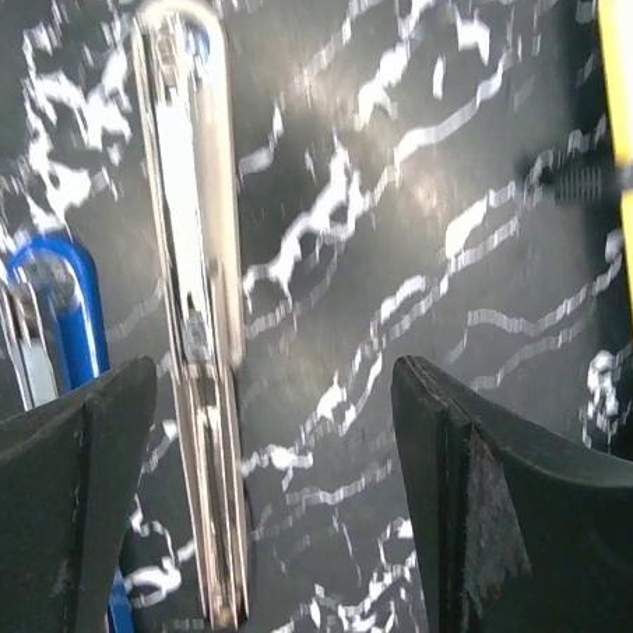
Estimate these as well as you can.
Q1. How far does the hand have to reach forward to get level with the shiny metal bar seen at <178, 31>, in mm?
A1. 131 mm

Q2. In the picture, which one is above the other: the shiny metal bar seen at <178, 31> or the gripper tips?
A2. the shiny metal bar seen at <178, 31>

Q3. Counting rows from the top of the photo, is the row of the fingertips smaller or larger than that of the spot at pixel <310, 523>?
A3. smaller

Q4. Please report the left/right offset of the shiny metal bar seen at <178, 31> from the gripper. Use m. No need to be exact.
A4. 0.04 m to the left

